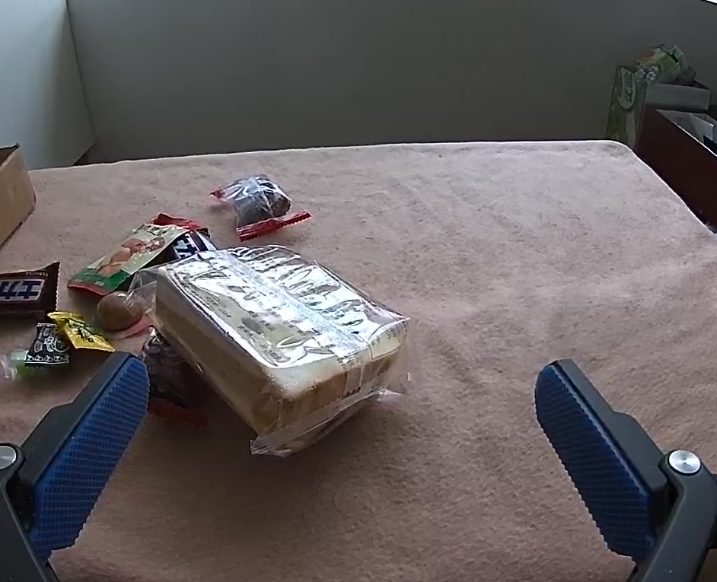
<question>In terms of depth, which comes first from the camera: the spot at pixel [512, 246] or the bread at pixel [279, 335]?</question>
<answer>The bread at pixel [279, 335] sits closer.</answer>
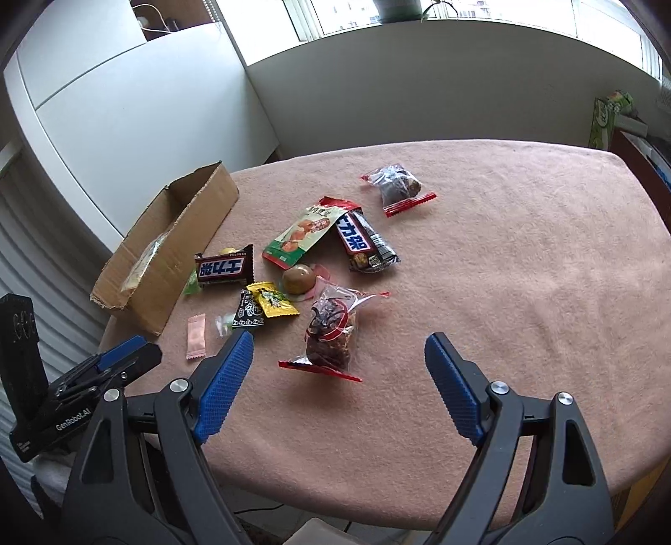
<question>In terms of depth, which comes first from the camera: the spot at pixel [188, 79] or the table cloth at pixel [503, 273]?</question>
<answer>The table cloth at pixel [503, 273] sits closer.</answer>
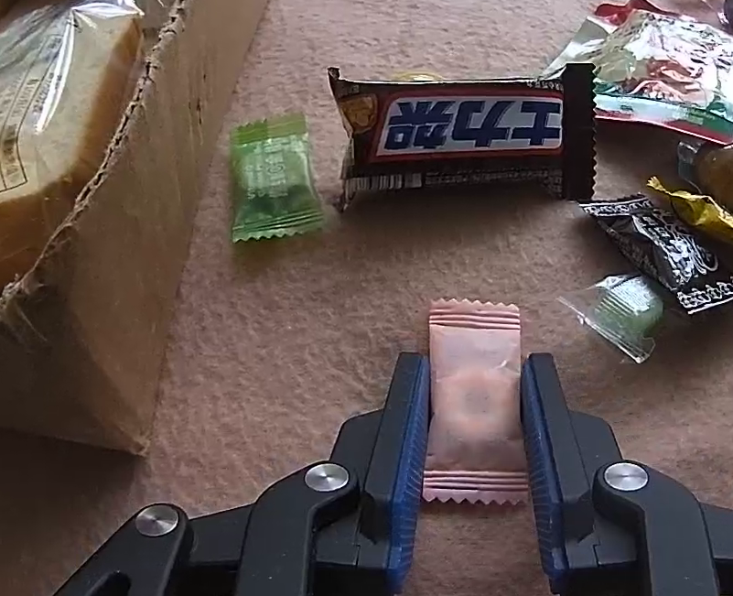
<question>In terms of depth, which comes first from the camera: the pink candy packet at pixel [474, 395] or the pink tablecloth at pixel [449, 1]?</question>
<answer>The pink candy packet sits closer.</answer>
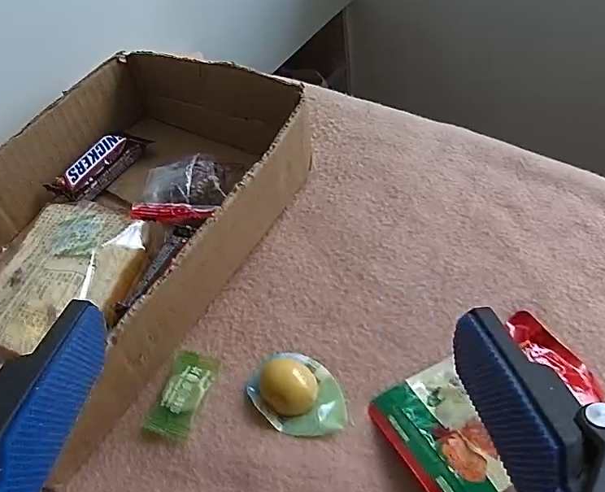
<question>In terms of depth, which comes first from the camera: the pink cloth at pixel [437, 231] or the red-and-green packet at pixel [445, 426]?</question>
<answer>The red-and-green packet sits closer.</answer>
